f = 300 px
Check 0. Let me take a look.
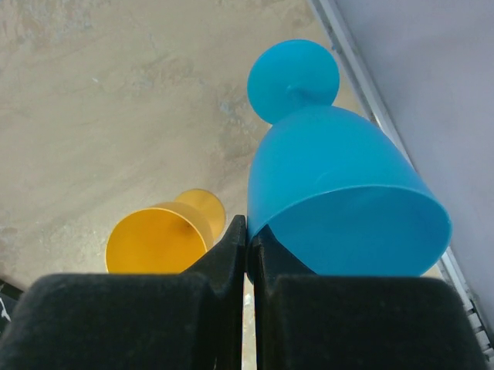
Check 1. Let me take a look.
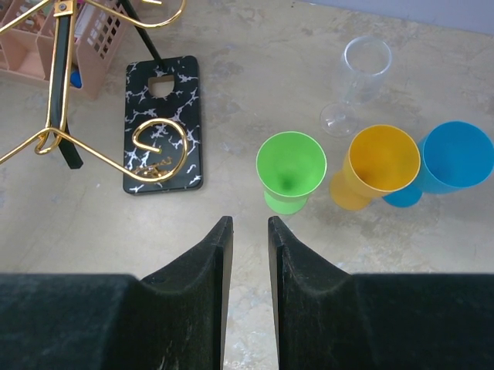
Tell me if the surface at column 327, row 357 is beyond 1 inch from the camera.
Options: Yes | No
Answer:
Yes
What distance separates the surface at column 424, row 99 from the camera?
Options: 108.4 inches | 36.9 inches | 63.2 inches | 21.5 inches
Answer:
21.5 inches
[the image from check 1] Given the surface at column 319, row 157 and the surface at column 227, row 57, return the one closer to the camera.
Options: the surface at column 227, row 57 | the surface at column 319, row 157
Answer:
the surface at column 319, row 157
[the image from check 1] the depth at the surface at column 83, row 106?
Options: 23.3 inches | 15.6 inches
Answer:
23.3 inches
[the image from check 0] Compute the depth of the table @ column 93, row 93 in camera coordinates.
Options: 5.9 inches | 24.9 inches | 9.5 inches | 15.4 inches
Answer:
15.4 inches
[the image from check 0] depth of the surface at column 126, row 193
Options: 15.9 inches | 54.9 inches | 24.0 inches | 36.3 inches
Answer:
15.9 inches
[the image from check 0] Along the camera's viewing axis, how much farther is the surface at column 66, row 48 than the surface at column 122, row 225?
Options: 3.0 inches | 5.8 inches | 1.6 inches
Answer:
5.8 inches
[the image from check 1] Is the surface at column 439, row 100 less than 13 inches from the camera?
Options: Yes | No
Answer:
No
